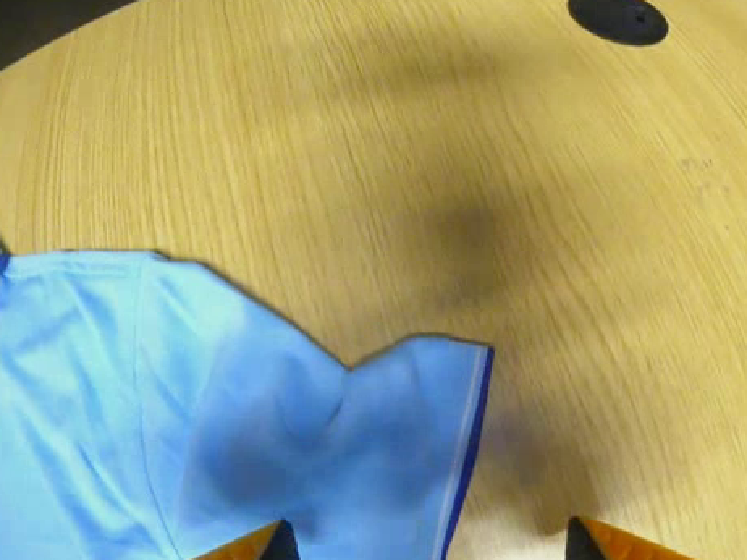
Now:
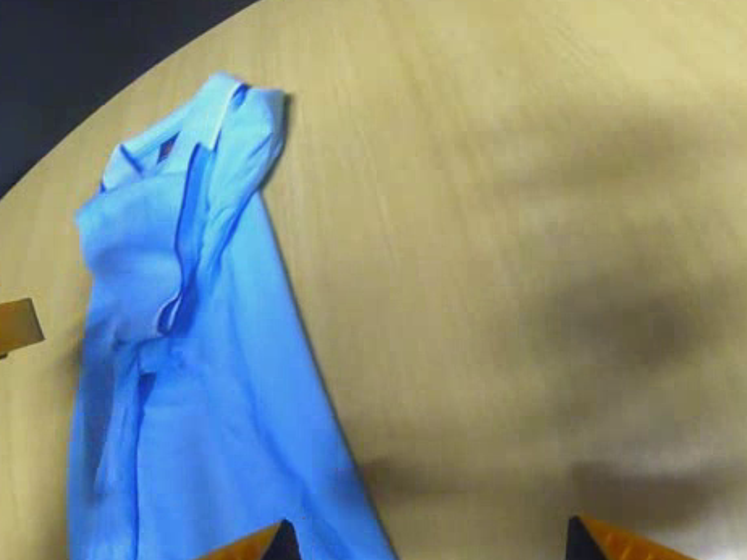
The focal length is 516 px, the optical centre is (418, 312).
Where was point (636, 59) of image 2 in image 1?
[687, 399]
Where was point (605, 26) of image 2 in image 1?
[650, 304]
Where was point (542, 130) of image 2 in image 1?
[529, 545]
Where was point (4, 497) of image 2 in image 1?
out of view
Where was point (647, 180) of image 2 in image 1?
out of view
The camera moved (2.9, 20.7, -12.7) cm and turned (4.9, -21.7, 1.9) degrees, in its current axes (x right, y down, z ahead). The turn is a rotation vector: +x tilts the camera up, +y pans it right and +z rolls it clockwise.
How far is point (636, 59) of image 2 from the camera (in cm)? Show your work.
Same point in image 1: (687, 399)
Lens distortion: too large to triangulate
Estimated depth ≈ 24.3 cm
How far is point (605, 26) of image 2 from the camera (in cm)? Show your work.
Same point in image 1: (650, 304)
Lens distortion: too large to triangulate
Estimated depth ≈ 26.1 cm
